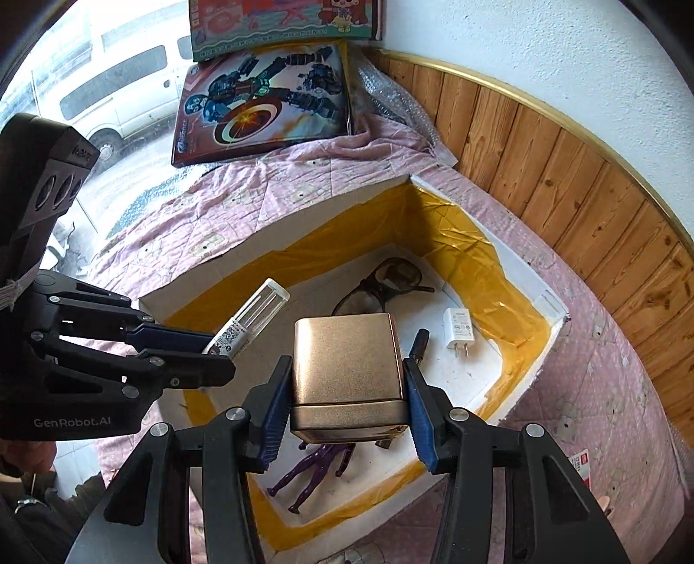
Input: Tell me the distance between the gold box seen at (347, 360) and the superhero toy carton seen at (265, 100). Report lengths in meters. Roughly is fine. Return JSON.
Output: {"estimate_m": 0.62}
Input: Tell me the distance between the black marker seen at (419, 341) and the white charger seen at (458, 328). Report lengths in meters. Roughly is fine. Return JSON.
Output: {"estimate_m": 0.05}
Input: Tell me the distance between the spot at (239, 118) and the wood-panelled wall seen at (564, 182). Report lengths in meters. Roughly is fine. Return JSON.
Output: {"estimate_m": 0.67}
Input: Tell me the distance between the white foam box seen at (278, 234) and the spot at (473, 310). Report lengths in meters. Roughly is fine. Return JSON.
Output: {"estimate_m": 0.23}
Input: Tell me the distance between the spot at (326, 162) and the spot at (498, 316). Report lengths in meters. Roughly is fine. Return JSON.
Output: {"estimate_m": 0.43}
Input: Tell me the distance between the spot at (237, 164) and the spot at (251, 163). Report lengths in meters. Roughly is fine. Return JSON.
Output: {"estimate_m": 0.03}
